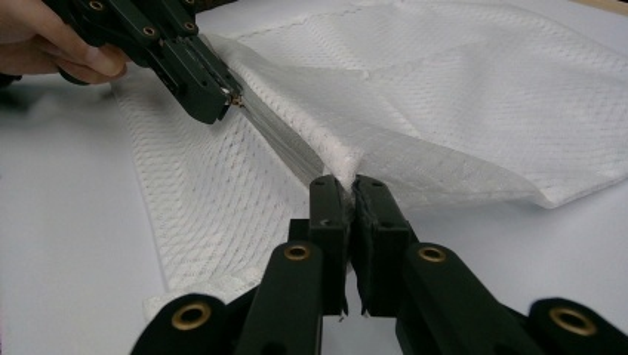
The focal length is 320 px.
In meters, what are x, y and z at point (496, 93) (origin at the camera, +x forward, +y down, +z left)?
(0.228, -0.060, -0.131)

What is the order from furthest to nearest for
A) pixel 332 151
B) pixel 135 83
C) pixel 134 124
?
pixel 135 83 → pixel 134 124 → pixel 332 151

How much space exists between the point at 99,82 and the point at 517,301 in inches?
10.33

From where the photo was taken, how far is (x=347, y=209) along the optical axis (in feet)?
0.30

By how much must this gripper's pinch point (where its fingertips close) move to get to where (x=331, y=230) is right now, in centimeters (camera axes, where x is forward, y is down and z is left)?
(-3.9, 0.6, 0.5)

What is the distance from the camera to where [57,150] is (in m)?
0.23

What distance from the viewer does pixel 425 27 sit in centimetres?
29.9

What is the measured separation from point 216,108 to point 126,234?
0.282 ft

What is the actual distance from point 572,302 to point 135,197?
0.20 m

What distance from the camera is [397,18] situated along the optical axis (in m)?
0.32

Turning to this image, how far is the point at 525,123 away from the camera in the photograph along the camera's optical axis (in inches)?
8.15

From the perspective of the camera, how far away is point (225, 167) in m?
0.18

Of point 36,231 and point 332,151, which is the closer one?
point 332,151

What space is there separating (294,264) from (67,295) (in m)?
0.15

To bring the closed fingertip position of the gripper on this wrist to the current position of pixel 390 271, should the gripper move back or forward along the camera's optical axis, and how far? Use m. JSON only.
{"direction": "back", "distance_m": 0.040}

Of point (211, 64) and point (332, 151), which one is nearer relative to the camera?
point (332, 151)

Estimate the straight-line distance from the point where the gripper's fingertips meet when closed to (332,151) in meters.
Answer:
0.02

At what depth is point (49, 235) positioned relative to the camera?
180 millimetres

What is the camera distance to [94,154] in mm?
222

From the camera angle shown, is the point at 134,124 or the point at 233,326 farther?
the point at 134,124

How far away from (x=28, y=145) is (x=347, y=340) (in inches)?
10.22

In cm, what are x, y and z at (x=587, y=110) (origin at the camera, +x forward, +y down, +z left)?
(21.2, -4.5, -18.2)

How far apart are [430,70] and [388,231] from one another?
0.22 meters

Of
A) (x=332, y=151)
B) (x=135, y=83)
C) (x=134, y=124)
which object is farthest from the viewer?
(x=135, y=83)

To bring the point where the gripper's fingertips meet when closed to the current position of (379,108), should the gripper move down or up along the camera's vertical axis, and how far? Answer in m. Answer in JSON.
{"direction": "up", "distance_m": 0.055}

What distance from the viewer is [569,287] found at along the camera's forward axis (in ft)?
0.46

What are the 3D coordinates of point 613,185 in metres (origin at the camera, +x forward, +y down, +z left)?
(0.172, 0.005, -0.162)
